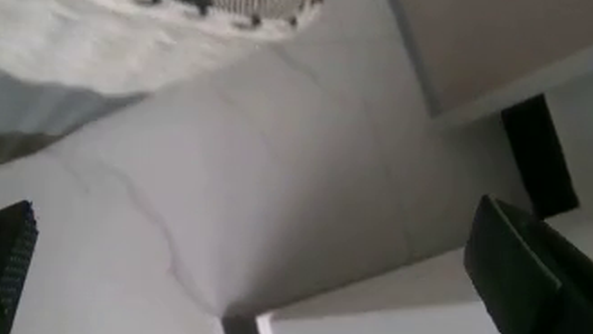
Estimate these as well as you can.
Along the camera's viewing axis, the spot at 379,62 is 1180mm out.
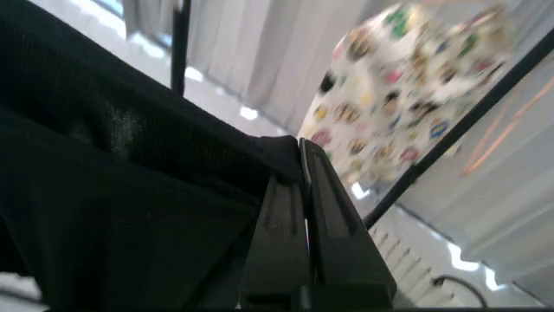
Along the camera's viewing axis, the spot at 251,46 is 1538mm out.
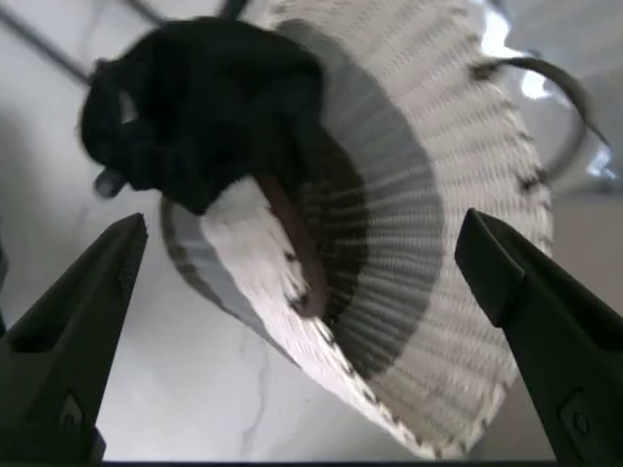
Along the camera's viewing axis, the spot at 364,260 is 726mm out.
